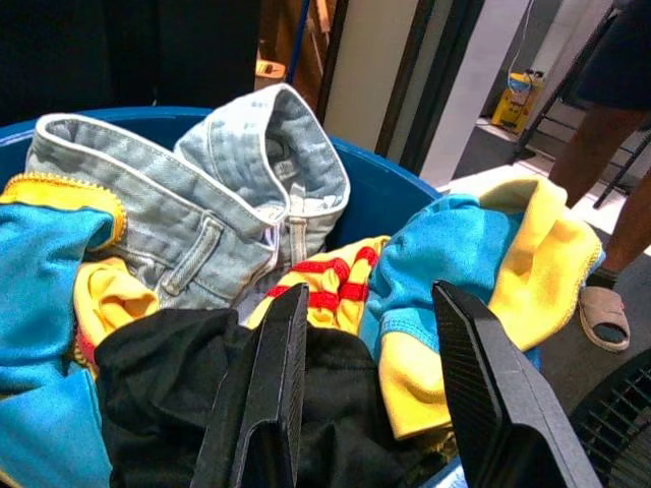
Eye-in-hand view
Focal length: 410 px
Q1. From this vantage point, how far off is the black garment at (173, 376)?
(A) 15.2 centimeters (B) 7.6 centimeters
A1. A

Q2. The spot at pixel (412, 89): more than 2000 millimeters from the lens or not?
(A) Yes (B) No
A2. B

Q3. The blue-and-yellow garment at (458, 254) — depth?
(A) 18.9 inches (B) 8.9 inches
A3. B

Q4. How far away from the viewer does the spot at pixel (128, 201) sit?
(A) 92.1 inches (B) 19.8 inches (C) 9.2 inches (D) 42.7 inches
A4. C

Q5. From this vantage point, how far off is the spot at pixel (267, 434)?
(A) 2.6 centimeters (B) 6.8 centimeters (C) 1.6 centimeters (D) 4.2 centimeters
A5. B

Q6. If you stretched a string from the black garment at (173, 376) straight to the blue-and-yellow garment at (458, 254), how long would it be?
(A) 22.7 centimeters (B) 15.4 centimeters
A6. B

